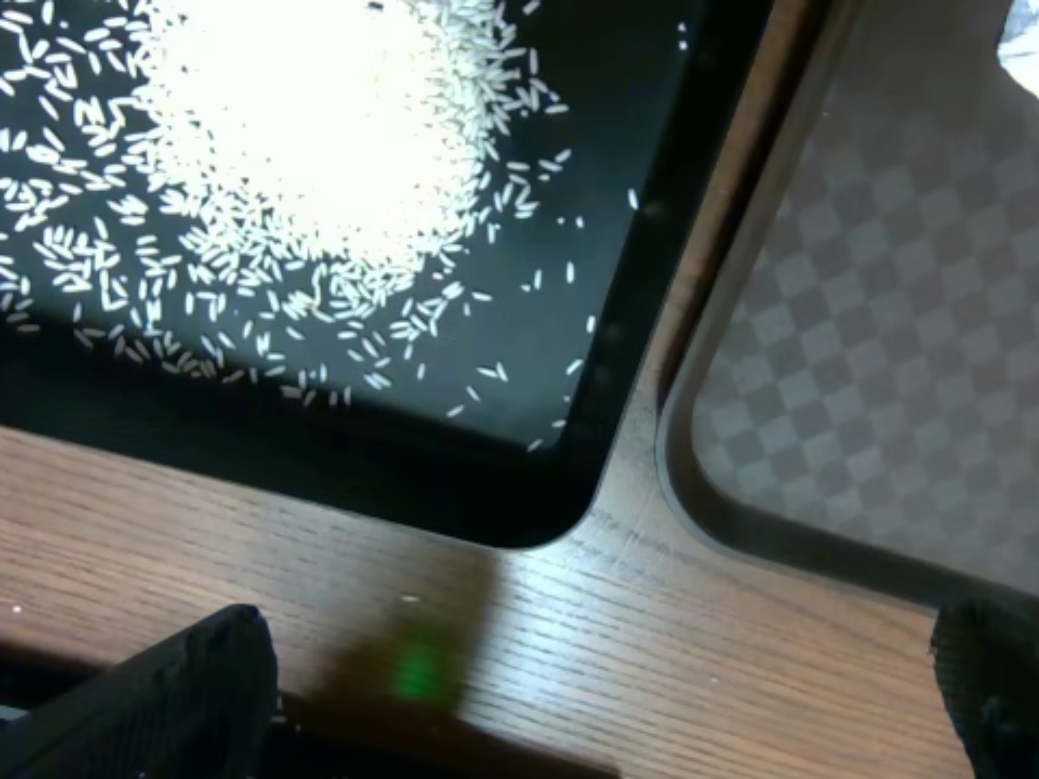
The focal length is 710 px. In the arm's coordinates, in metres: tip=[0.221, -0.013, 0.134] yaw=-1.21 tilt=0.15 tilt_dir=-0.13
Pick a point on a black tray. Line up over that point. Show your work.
Black tray: pixel (457, 477)
Where the gripper would land: (566, 357)
Gap right in the image ≈ -0.036 m
Gap up in the image ≈ -0.040 m
Image right, in the arm's axes = (cos(yaw), sin(yaw)) = (cos(-1.21), sin(-1.21)) = (0.353, -0.936)
Image up, in the arm's axes = (-sin(yaw), cos(yaw)) = (0.936, 0.353)
Move = gap right × image right + gap up × image up = -0.036 × (0.353, -0.936) + (-0.040) × (0.936, 0.353) = (-0.050, 0.020) m
New position = tip + move = (0.221, -0.013) + (-0.050, 0.020) = (0.171, 0.007) m
Length of the move = √((-0.050)² + 0.020²) = 0.054 m
Already lined up (within 0.02 m)? 0.054 ≥ 0.02, so no
